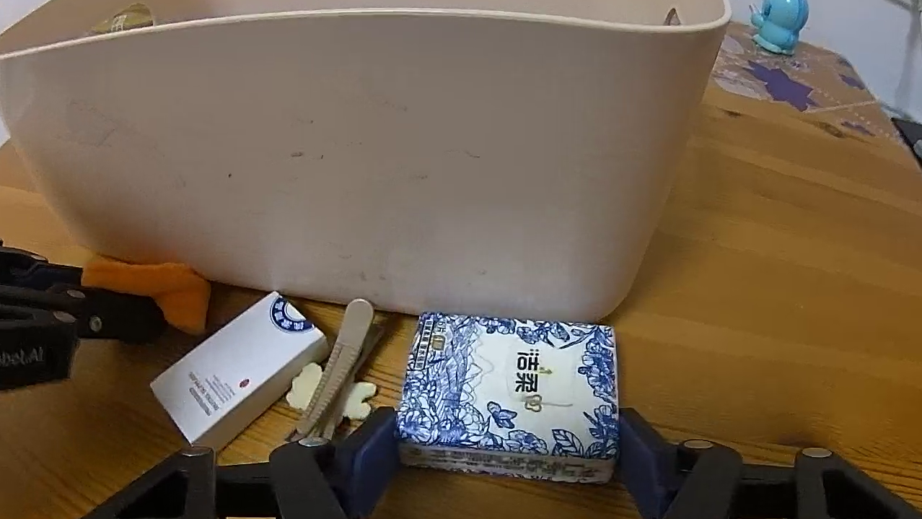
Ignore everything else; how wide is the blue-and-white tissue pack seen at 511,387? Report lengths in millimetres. 56 mm
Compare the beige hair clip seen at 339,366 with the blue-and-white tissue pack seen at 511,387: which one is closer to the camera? The blue-and-white tissue pack
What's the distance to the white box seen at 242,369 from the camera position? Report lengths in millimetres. 157 mm
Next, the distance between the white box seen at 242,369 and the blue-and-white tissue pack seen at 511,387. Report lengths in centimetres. 8.8 cm
